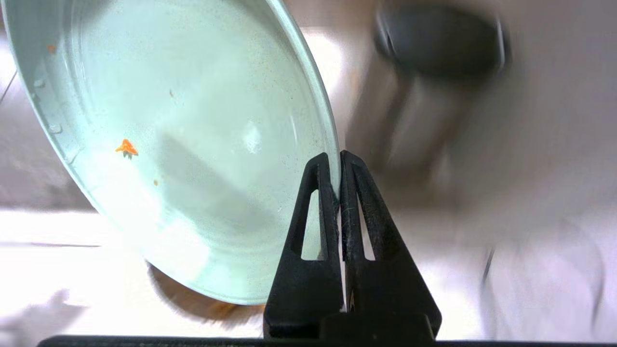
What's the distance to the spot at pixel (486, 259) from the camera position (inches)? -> Roughly 22.1 inches.
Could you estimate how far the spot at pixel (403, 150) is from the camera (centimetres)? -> About 56.0 centimetres.
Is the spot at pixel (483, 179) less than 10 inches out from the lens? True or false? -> False.
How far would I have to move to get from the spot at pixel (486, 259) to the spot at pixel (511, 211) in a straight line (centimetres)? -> Around 12.2 centimetres, point to point.
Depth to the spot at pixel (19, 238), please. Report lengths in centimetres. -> It's 65.2 centimetres away.
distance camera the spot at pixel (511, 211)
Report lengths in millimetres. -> Roughly 486 millimetres.
